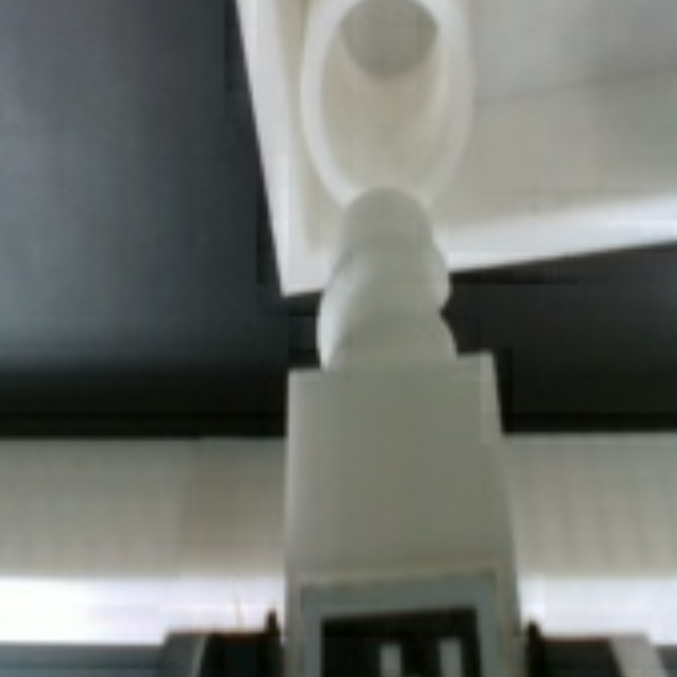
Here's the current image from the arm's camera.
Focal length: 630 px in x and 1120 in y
**Question:** Relative to the camera, is the round corner socket near 394,54 farther off than the point at 622,570?
**Answer:** no

**Question:** Depth-wise, the point at 270,302 or the point at 46,86: which comes first?
**Answer:** the point at 46,86

**Question:** Tell me how far into the scene the point at 110,498 sits, measured from the camera.
**Answer:** 7.9 inches

